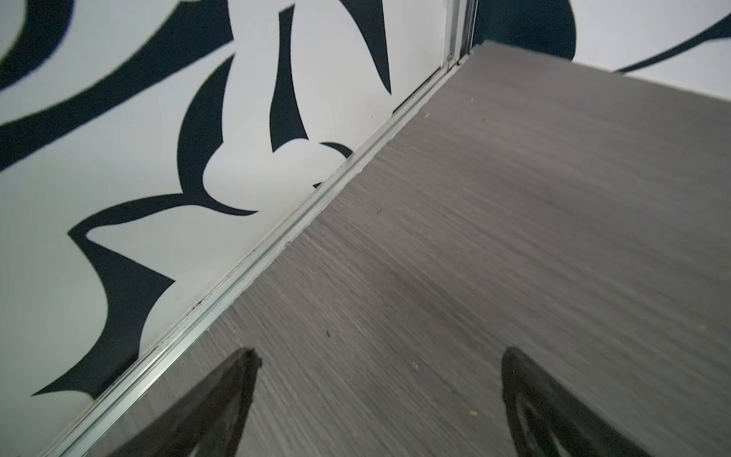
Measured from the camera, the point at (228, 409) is 8.1 centimetres away.
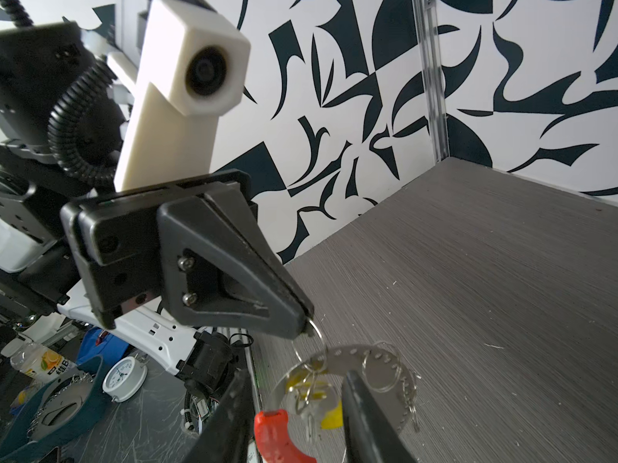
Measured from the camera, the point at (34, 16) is 41.9 centimetres away.
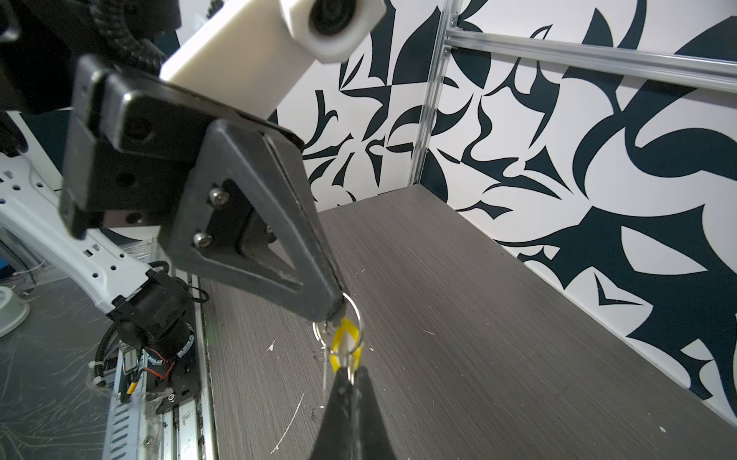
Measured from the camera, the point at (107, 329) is 46.2 centimetres away.
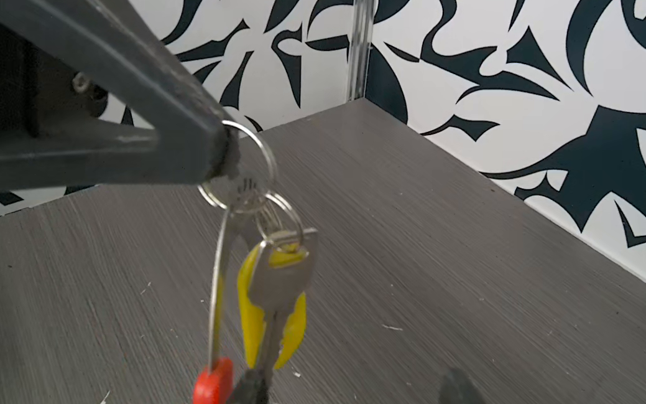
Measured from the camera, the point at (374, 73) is 90.6 centimetres away.
